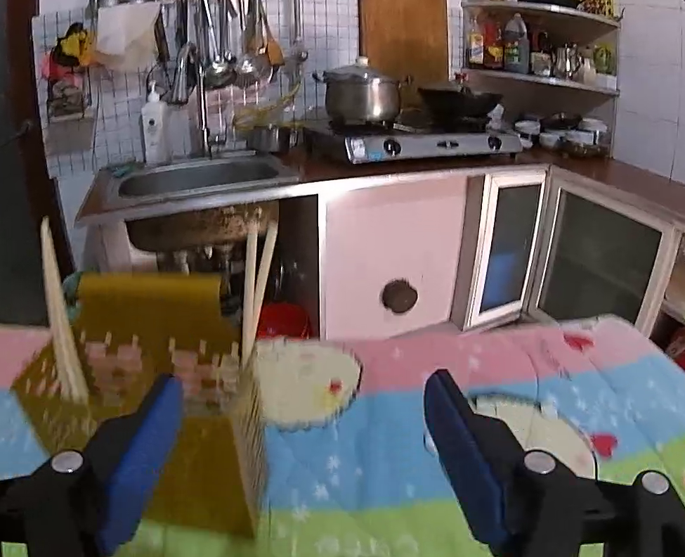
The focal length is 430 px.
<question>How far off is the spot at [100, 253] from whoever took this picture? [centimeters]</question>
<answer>92.5 cm</answer>
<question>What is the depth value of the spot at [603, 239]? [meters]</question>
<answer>1.298 m</answer>
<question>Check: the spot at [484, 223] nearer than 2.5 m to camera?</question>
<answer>yes</answer>
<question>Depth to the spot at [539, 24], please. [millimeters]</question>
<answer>1566 mm</answer>
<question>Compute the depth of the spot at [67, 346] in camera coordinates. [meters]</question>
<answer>0.259 m</answer>
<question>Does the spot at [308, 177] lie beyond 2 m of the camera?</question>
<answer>no</answer>
